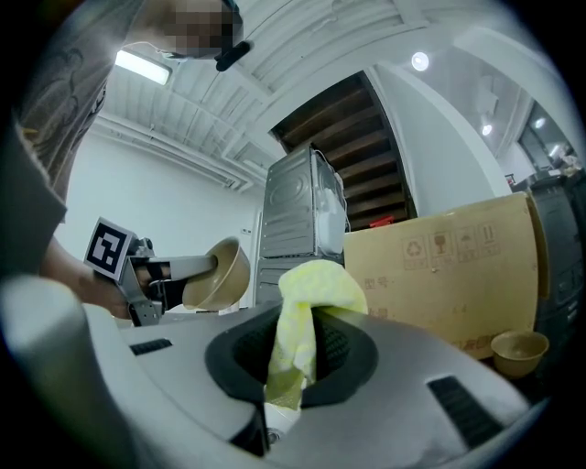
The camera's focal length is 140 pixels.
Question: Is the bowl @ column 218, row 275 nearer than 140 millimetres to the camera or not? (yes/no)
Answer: No.

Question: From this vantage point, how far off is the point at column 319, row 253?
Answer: 714 millimetres.

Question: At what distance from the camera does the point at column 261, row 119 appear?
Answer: 1246 millimetres.

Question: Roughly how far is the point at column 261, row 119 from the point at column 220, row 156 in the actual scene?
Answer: 1021 millimetres.

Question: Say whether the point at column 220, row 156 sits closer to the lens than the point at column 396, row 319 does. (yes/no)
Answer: No.

